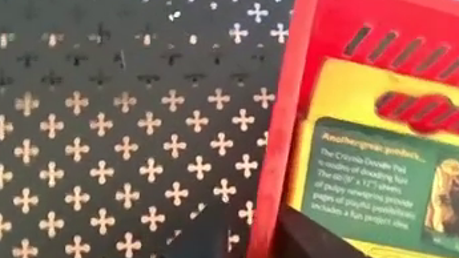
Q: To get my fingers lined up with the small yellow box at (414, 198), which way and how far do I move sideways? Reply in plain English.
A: The side-to-side move that centers the gripper on the small yellow box at (414, 198) is 2.0 in to the right.
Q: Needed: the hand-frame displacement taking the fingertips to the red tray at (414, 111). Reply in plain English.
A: For the jaws to reach the red tray at (414, 111), they need to travel 2.0 in to the right, 0.8 in up and 1.1 in forward.
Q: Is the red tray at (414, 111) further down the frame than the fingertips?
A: No.
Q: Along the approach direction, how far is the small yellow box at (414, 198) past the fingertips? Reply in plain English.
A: The gripper's remaining advance to be level with the small yellow box at (414, 198) is 0.8 in.
